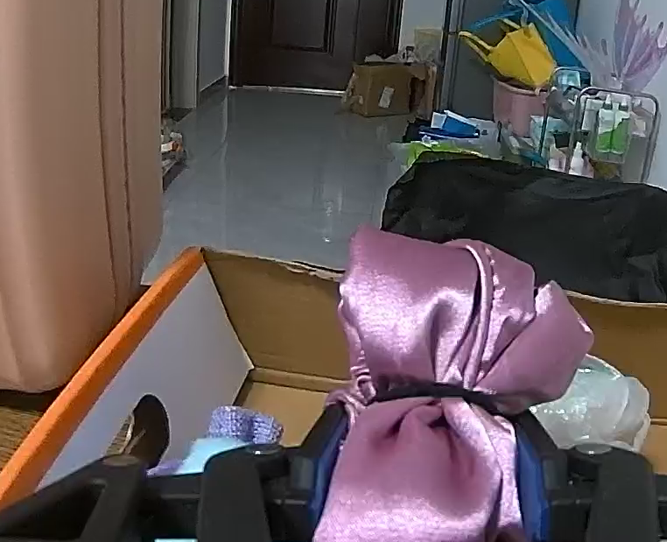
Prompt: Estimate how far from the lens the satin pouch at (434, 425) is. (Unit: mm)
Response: 125

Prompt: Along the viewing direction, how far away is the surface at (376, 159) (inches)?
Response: 126.6

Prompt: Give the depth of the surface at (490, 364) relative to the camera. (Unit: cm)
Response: 13.7

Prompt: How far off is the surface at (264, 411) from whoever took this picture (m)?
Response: 0.300

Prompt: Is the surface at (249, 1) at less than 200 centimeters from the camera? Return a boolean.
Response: false

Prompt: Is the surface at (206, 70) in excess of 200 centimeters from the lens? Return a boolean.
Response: true

